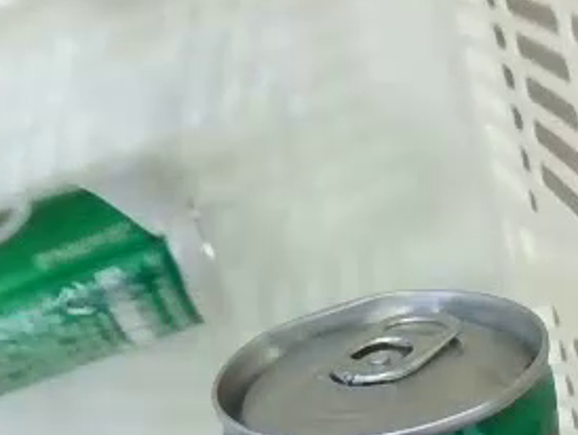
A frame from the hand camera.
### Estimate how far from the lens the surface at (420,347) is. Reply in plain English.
Estimated at 4.3 inches.

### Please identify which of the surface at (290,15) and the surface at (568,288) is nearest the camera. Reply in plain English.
The surface at (568,288) is closer.

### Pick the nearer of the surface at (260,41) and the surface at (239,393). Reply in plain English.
Should be the surface at (239,393).

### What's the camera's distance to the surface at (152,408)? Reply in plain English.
Around 9.9 inches.

